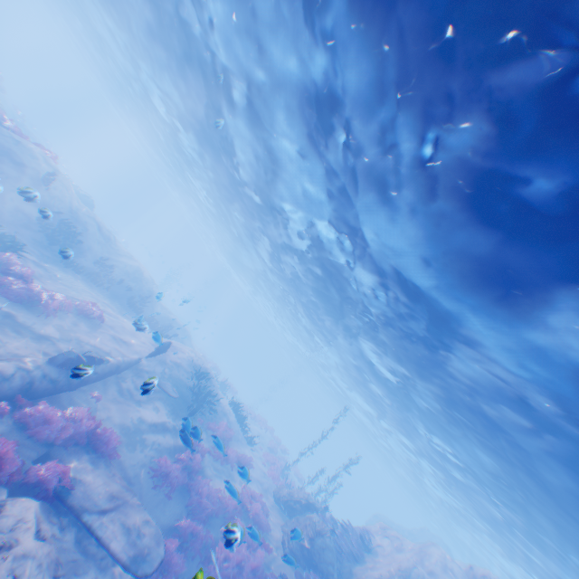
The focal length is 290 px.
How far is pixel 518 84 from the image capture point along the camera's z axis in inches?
207

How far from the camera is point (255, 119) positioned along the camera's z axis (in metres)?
13.8

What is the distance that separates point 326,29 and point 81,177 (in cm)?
6603

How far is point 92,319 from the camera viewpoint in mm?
14539

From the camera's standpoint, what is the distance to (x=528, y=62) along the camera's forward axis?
16.3 ft

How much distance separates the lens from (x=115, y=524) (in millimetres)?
7719

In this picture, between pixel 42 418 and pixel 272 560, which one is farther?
pixel 272 560

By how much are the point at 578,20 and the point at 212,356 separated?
173 feet

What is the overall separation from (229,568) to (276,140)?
17.5m

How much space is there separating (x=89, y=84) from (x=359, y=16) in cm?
8555

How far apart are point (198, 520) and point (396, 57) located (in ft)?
54.8

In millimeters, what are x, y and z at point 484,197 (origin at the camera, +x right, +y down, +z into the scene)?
(4751, -2238, 7055)

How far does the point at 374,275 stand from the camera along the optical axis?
13.7m

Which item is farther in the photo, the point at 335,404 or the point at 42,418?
the point at 335,404

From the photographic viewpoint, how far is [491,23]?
16.5ft

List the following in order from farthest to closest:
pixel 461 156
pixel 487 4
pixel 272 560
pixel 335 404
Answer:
pixel 335 404 > pixel 272 560 > pixel 461 156 > pixel 487 4

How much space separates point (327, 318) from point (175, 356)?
12.7 metres

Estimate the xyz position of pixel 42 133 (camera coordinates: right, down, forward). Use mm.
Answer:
(-41773, -26347, 48875)

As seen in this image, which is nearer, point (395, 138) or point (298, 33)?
point (395, 138)

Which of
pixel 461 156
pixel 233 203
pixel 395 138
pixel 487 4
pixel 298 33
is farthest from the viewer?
pixel 233 203

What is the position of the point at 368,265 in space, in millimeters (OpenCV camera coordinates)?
(3711, -1124, 13570)

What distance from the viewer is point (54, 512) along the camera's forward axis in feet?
24.0

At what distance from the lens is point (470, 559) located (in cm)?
3981
